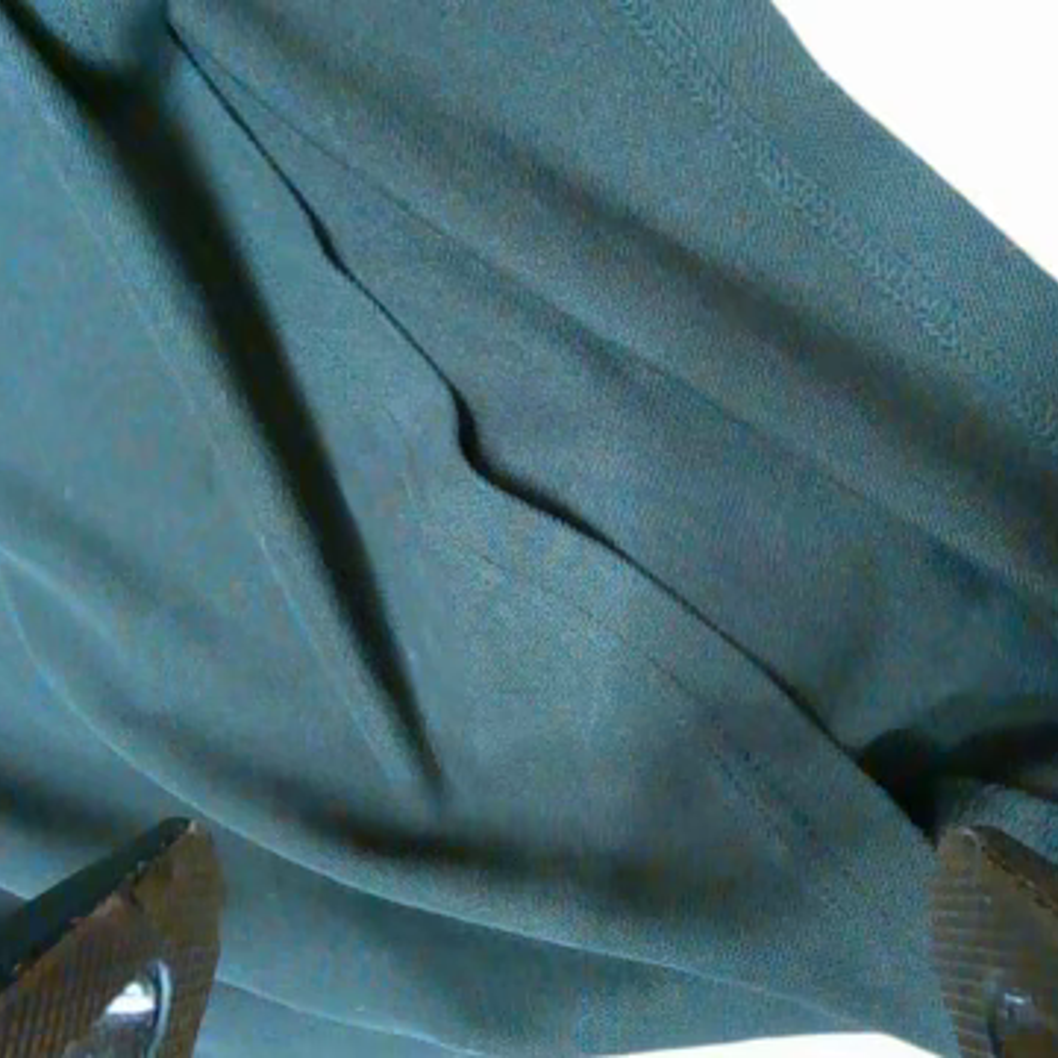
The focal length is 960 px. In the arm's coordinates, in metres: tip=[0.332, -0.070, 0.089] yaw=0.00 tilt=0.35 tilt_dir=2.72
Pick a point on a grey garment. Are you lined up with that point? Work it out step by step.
Grey garment: at (389, 442)
Spot straight below the gripper: (733, 570)
Error right in the image ≈ -0.073 m
Error up in the image ≈ 0.020 m
Image right, in the arm's axes = (cos(yaw), sin(yaw)) = (cos(0.00), sin(0.00)) = (1.000, 0.000)
Image up, in the arm's axes = (-sin(yaw), cos(yaw)) = (0.000, 1.000)
Move = error right × image right + error up × image up = -0.073 × (1.000, 0.000) + 0.020 × (0.000, 1.000) = (-0.073, 0.020) m
New position = tip + move = (0.332, -0.070) + (-0.073, 0.020) = (0.259, -0.050) m
Length of the move = √((-0.073)² + 0.020²) = 0.076 m
Lined up (within 0.02 m)? 0.076 ≥ 0.02, so no
